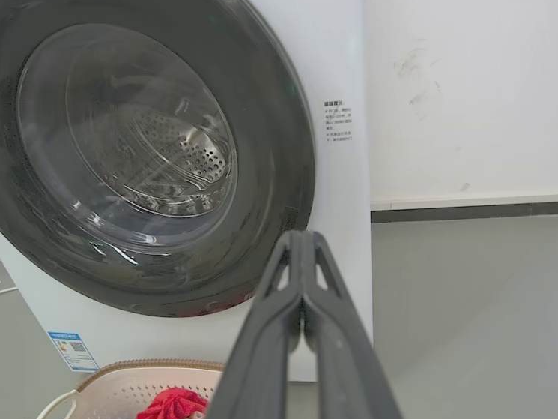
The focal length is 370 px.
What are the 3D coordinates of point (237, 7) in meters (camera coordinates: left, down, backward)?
(0.039, -0.186, -0.344)

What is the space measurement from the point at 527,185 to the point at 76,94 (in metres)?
1.107

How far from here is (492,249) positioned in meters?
0.955

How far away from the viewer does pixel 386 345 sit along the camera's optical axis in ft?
2.436

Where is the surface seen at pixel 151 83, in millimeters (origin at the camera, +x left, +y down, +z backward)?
(161, -159, -476)

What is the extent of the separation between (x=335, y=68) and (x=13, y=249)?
57.8 centimetres

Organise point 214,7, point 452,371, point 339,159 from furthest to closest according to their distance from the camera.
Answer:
point 452,371 → point 339,159 → point 214,7

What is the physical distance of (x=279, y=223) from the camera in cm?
44.6

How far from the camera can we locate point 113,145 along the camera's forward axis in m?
0.542

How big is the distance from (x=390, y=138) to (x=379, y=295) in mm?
442

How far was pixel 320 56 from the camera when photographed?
1.286ft

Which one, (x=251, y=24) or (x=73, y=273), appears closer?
(x=251, y=24)

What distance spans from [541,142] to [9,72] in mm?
1155

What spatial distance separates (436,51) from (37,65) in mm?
854

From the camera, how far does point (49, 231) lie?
55.1 cm

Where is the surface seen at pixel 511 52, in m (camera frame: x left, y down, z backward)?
(-0.574, -0.390, -0.888)

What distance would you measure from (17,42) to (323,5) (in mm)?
351

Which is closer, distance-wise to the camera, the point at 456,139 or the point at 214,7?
the point at 214,7

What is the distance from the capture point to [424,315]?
0.796m

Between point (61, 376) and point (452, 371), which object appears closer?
point (452, 371)

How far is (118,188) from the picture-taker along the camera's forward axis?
583 millimetres

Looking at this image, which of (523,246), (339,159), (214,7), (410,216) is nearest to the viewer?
(214,7)

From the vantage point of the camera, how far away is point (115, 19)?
396 mm
